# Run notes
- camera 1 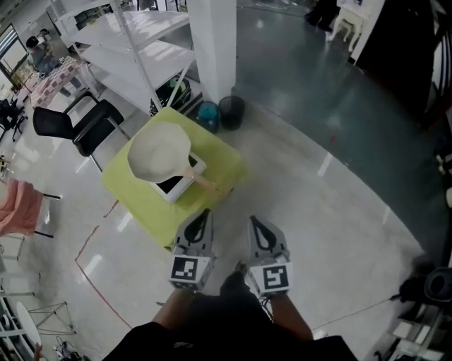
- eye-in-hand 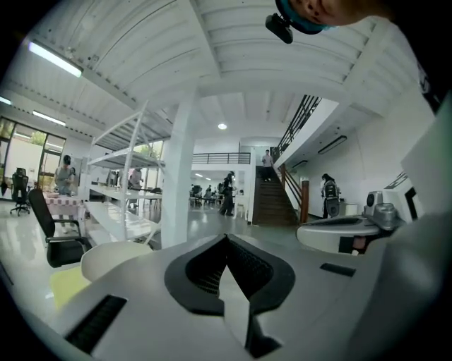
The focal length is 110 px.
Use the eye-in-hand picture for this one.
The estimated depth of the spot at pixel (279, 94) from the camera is 11.8ft.
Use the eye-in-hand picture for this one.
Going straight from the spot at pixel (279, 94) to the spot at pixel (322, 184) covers 13.6ft.
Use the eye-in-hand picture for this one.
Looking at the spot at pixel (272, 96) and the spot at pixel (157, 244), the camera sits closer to the spot at pixel (157, 244).
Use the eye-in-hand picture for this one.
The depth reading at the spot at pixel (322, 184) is 7.4ft.
